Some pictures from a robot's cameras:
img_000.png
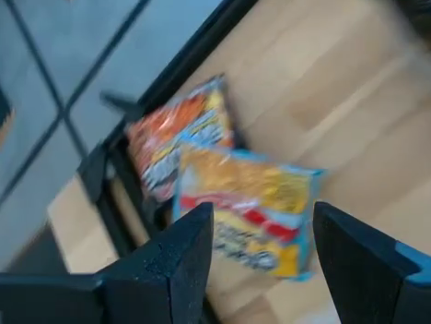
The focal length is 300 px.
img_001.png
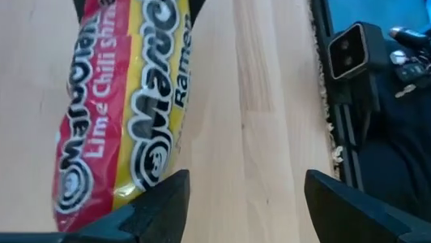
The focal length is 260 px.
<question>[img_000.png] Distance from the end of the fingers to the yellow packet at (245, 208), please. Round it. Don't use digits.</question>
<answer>six inches</answer>
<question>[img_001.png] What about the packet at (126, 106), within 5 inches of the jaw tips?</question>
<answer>yep</answer>
